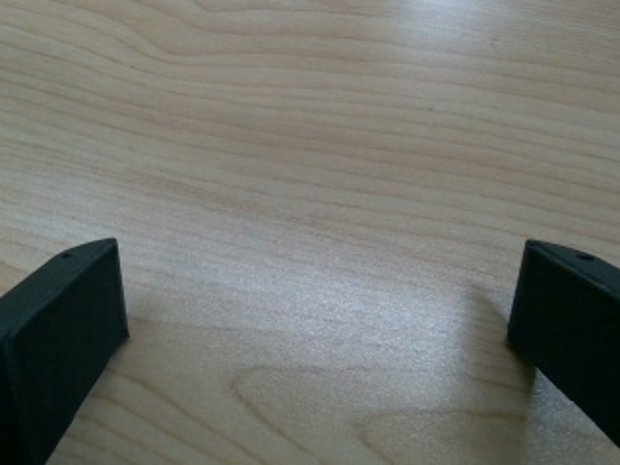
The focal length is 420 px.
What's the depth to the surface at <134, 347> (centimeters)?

Roughly 9.4 centimeters.

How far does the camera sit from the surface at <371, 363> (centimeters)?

Close to 9.6 centimeters.

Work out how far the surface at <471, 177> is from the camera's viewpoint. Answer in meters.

That's 0.122 meters.

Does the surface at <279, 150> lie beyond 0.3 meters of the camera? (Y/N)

N

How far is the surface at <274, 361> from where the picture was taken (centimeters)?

It's 9.5 centimeters away.

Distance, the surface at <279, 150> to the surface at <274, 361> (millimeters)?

About 60 millimeters, straight-line.

